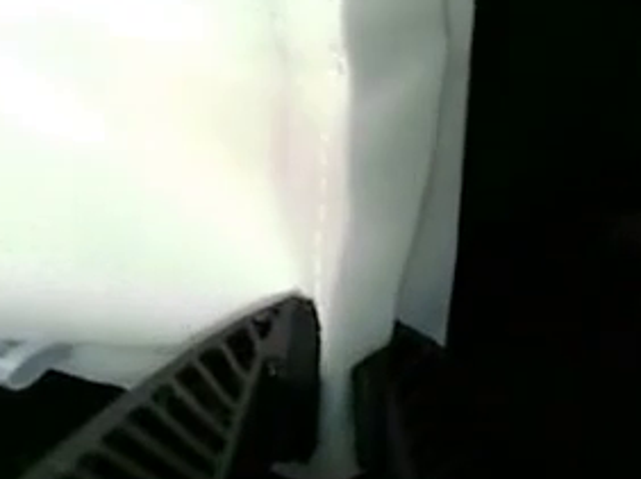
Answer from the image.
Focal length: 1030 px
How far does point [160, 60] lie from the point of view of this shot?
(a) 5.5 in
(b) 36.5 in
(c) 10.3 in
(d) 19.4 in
(a) 5.5 in
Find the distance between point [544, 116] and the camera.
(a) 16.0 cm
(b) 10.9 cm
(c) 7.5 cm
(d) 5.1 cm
(a) 16.0 cm
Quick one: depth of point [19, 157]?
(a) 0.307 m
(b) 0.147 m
(b) 0.147 m
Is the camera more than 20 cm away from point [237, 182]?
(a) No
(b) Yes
(a) No
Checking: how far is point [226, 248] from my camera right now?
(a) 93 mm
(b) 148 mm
(b) 148 mm
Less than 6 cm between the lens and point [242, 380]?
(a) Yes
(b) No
(b) No
